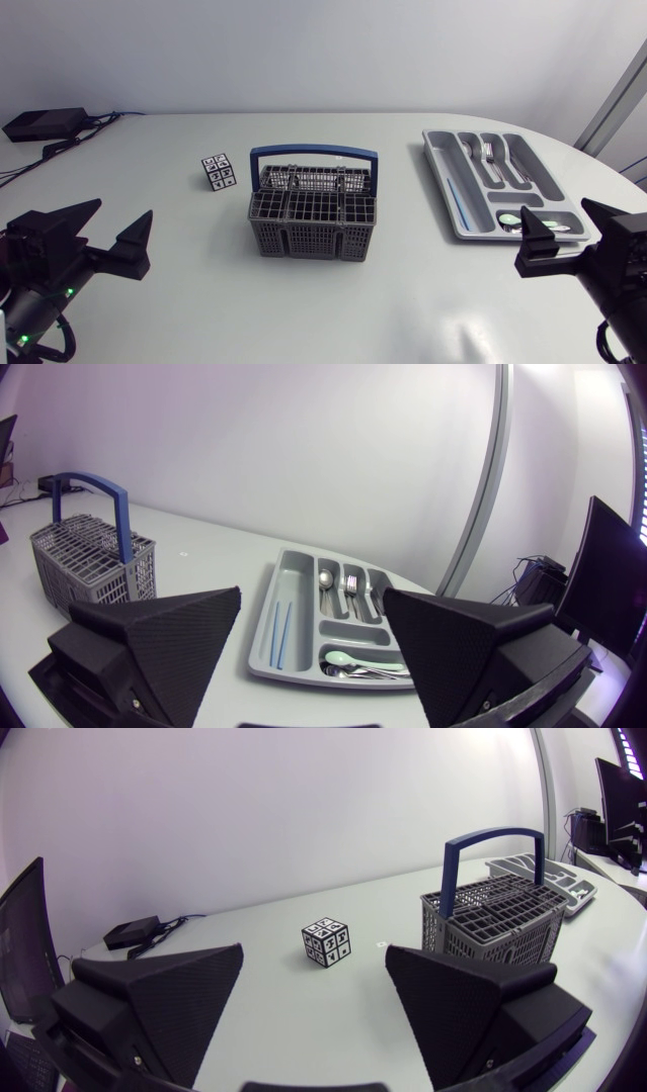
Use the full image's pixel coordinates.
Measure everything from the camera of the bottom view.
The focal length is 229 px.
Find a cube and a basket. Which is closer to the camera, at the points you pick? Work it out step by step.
Cube: pixel (328, 942), depth ≈ 37.9 cm
Basket: pixel (497, 925), depth ≈ 19.1 cm
Depths: 19.1 < 37.9
Closer to the camera: basket
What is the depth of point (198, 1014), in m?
0.063
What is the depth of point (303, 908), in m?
0.671
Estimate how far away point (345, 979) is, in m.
0.353
